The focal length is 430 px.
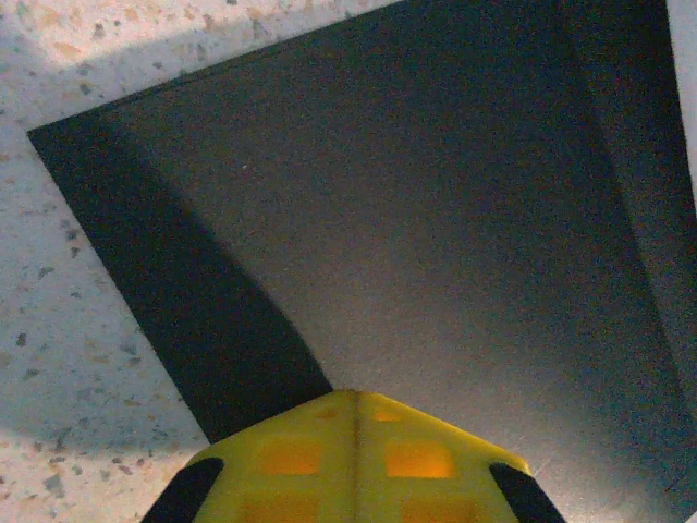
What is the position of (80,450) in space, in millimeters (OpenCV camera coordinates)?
(-49, 35, 77)

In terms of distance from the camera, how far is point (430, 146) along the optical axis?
9.7 centimetres

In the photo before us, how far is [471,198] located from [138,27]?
78 mm

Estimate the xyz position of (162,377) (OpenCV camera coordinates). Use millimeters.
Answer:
(-36, 23, 82)

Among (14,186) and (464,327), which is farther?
(464,327)

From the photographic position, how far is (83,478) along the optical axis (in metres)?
0.078

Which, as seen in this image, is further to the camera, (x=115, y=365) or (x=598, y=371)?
(x=598, y=371)

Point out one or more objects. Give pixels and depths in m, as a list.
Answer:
- envelope (436, 217): 0.099 m

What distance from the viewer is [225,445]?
6.9 cm

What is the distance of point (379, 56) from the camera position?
92 mm

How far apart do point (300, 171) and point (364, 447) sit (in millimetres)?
54

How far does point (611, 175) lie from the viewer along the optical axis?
0.117m

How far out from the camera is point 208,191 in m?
0.082

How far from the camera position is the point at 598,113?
115 millimetres

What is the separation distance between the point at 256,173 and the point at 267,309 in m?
0.028

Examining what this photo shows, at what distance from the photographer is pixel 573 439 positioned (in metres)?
0.118

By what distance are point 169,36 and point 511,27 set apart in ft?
0.260

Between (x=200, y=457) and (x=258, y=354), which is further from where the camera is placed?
(x=258, y=354)
